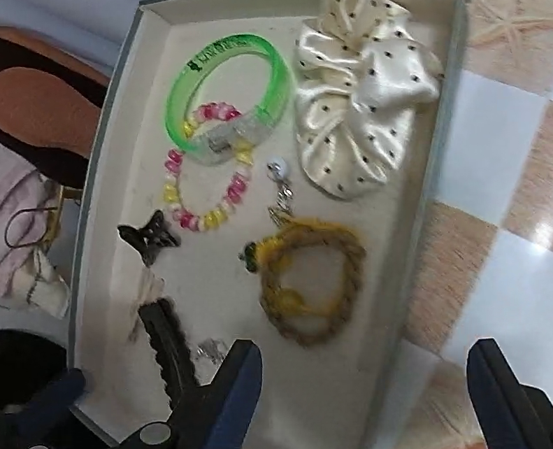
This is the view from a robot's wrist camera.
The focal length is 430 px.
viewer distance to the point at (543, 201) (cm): 16
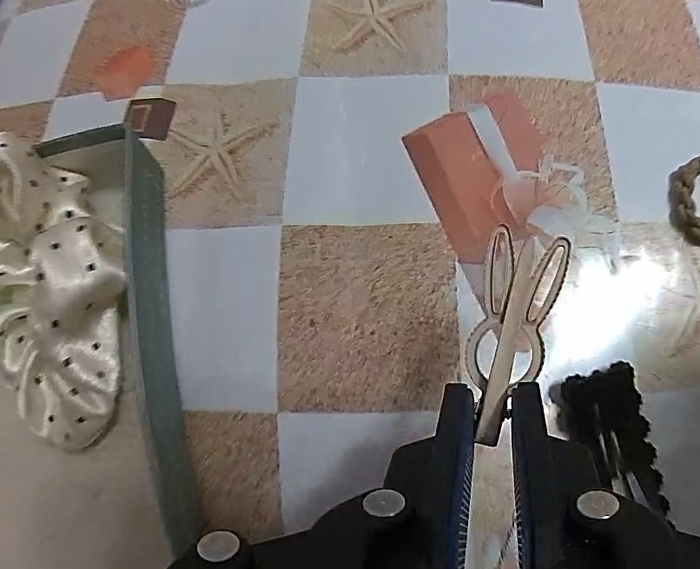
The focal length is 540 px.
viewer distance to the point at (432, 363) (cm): 18
